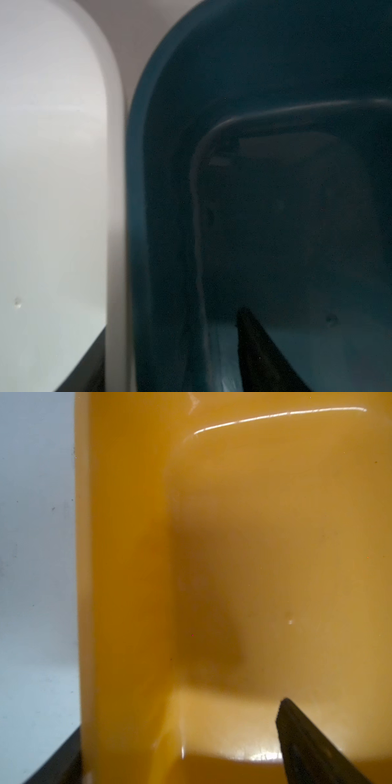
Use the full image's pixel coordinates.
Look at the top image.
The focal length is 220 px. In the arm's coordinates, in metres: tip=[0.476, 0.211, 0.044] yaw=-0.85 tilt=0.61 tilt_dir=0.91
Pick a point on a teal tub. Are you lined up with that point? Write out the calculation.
Teal tub: pixel (312, 221)
Spot straight below the gripper: (187, 298)
Gap right in the image ≈ 0.068 m
Gap up in the image ≈ 0.038 m
Image right, in the arm's axes = (cos(yaw), sin(yaw)) = (cos(-0.85), sin(-0.85)) = (0.660, -0.751)
Image up, in the arm's axes = (-sin(yaw), cos(yaw)) = (0.751, 0.660)
Move = gap right · image right + gap up · image up = 0.068 · (0.660, -0.751) + 0.038 · (0.751, 0.660) = (0.073, -0.026) m
Goal = tip + move = (0.476, 0.211) + (0.073, -0.026) = (0.549, 0.185) m
Distance to move = √(0.073² + (-0.026)²) = 0.077 m
Lined up (within 0.02 m)? 0.077 ≥ 0.02, so no
